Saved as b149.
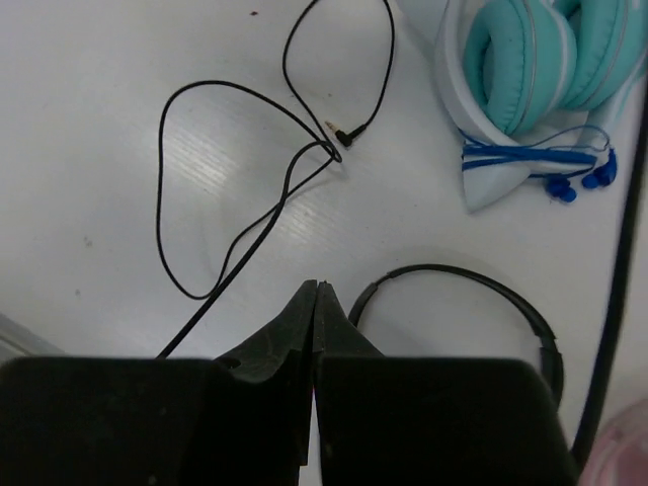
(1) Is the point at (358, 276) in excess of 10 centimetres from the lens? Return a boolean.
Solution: true
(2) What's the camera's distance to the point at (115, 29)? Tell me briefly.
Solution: Depth: 31.6 centimetres.
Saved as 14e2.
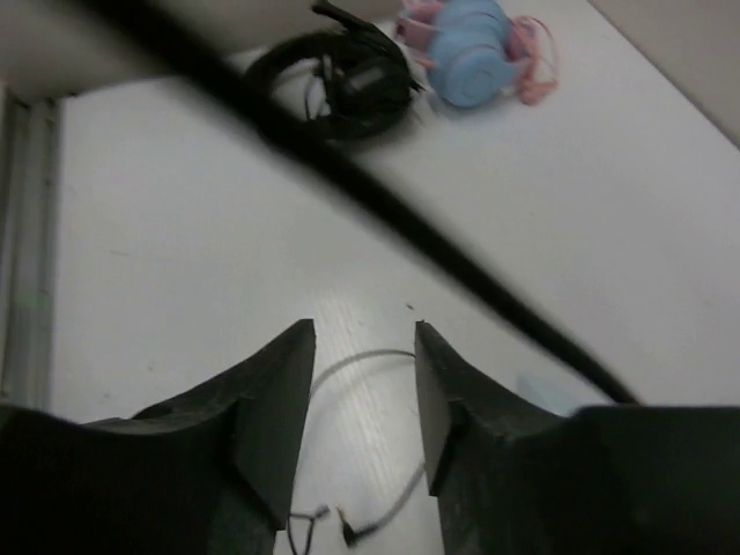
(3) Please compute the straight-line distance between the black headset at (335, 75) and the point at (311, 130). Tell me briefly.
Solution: Just about 6.0 centimetres.
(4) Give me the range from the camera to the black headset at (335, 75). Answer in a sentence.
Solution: I'd estimate 46.0 centimetres.
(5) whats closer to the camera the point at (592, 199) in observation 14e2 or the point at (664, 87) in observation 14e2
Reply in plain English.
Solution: The point at (592, 199) in observation 14e2, by the look of it.
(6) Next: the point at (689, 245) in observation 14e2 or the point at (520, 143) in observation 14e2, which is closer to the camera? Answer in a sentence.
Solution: I'd say the point at (689, 245) in observation 14e2.
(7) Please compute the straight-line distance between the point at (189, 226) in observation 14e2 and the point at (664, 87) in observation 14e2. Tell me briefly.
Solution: roughly 55.3 centimetres
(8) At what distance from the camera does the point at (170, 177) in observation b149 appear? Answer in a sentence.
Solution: I'd estimate 31.1 centimetres.
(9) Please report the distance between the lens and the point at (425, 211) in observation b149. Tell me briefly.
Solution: About 30.8 centimetres.
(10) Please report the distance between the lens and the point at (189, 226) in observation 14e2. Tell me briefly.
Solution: About 45.2 centimetres.
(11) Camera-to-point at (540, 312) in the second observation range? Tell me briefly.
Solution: Around 38.8 centimetres.
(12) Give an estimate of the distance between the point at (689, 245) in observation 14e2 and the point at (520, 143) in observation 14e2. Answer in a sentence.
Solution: I'd say 19.0 centimetres.
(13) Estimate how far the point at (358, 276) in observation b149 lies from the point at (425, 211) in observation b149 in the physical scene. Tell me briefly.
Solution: Around 7.3 centimetres, point to point.
